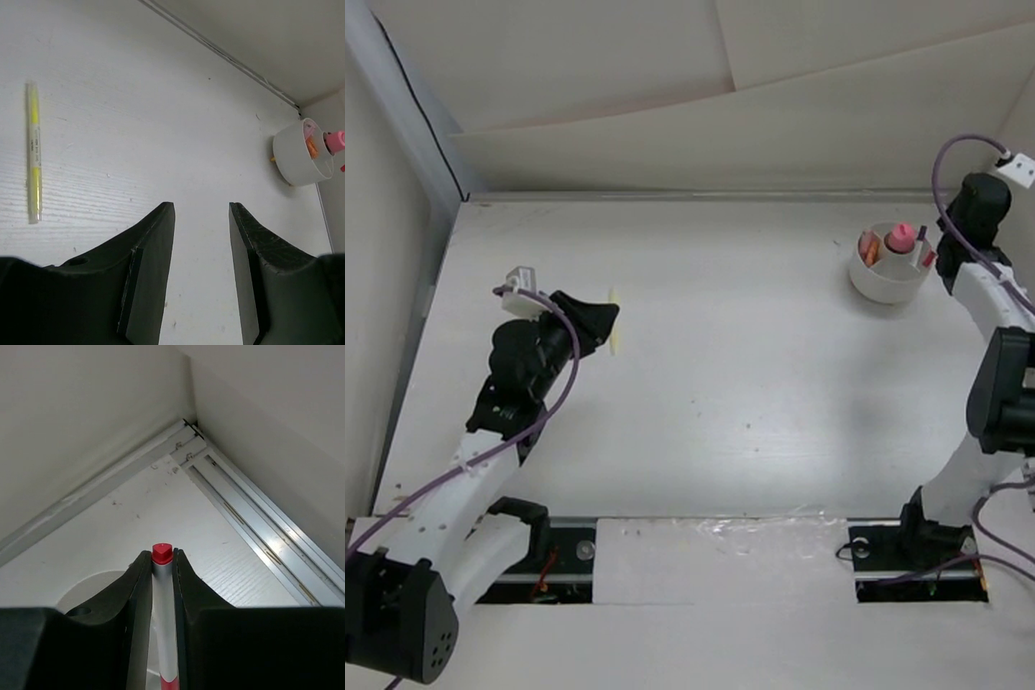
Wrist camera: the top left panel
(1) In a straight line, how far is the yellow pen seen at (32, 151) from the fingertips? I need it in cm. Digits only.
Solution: 22.5
